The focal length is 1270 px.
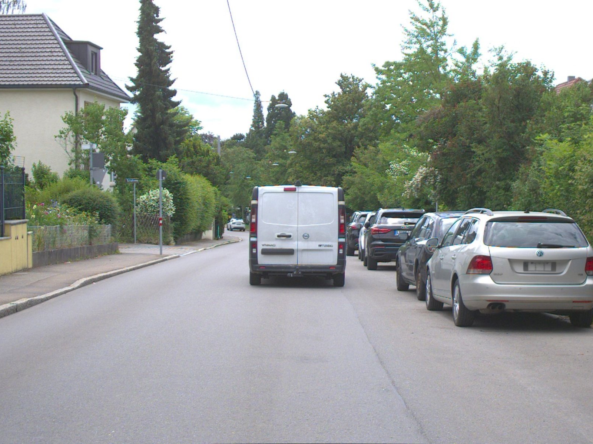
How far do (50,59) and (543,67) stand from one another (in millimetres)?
32593

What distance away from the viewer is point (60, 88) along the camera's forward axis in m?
60.2

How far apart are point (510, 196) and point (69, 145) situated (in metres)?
30.5

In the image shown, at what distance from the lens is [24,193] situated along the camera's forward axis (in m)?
28.8

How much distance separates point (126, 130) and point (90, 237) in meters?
21.3

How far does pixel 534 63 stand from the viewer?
35.3m

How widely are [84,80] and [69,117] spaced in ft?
6.22

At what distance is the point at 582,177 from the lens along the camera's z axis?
25849mm

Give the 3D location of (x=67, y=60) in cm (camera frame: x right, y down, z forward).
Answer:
(-1113, -782, 6180)

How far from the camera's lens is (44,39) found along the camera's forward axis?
6326 centimetres

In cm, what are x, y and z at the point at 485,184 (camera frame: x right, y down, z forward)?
(564, -113, 3792)

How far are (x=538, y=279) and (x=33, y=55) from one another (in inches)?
1989

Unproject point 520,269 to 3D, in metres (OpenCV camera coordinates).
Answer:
(2.67, 0.57, 15.13)

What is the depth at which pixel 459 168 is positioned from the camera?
130ft

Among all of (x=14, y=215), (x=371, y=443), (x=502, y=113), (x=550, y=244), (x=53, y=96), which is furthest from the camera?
(x=53, y=96)

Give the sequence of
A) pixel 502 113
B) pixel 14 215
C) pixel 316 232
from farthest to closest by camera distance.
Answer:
pixel 502 113, pixel 14 215, pixel 316 232

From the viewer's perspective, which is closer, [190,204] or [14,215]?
[14,215]

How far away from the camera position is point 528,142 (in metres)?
34.6

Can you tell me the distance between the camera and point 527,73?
117ft

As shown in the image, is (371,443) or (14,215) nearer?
(371,443)

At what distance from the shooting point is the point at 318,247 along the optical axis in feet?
76.4

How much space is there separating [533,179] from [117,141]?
27.6 metres

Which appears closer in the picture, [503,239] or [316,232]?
[503,239]
